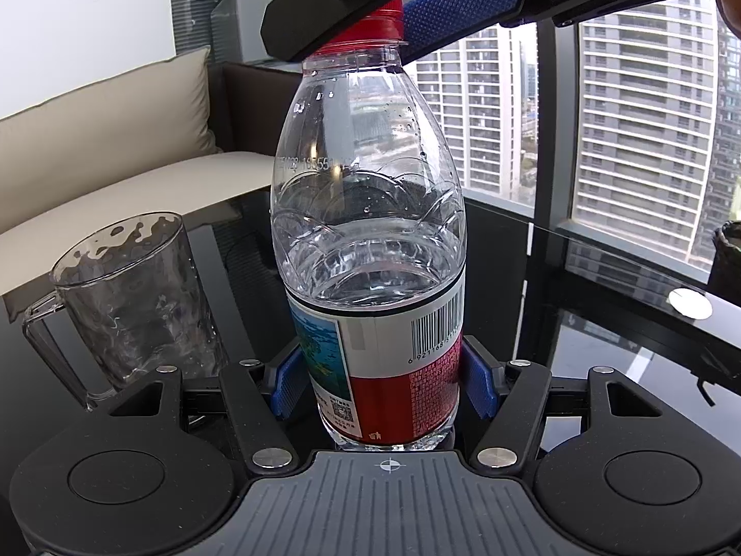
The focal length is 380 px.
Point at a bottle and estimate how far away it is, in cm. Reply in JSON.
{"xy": [368, 223], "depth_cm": 10.0}
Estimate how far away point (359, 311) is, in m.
0.103
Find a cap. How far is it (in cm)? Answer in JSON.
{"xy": [383, 25], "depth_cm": 9.1}
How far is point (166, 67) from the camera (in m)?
1.017
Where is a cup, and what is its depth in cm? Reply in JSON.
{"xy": [129, 289], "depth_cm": 14.1}
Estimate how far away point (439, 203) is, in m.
0.107
